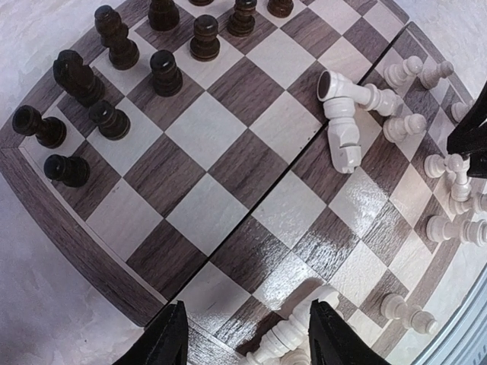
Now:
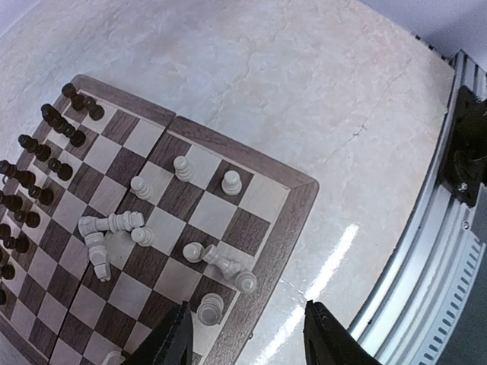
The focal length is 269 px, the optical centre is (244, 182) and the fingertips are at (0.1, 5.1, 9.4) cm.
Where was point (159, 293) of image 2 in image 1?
[394, 205]
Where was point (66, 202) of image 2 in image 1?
[278, 43]
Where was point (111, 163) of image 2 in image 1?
[350, 28]
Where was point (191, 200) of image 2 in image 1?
[430, 109]
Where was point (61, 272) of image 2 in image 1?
[252, 142]
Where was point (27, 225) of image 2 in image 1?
[189, 53]
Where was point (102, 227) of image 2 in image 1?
[358, 97]
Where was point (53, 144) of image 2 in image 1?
out of view
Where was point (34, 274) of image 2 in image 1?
[184, 137]
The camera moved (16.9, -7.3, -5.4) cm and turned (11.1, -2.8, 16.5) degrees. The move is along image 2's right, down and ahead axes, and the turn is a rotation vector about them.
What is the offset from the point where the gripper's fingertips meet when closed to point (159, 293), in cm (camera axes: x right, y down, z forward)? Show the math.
In image 1: (394, 205)
Lens distortion: too large to triangulate
Estimated depth ≈ 19.3 cm
Right of the camera ≈ -6.7 cm
Down from the camera ≈ 8.7 cm
From the fingertips = (right, down, depth) − fingertips = (-6.7, 8.7, 19.3) − (0.1, 5.1, 9.4) = (-6.8, 3.6, 9.9) cm
Between the fingers? no
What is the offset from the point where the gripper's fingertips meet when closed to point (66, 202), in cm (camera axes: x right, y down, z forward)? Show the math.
In image 1: (278, 43)
Lens distortion: too large to triangulate
Estimated depth ≈ 20.8 cm
Right of the camera ≈ -16.2 cm
Down from the camera ≈ 1.8 cm
From the fingertips = (right, down, depth) − fingertips = (-16.2, 1.8, 20.8) − (0.1, 5.1, 9.4) = (-16.3, -3.3, 11.4) cm
Between the fingers? no
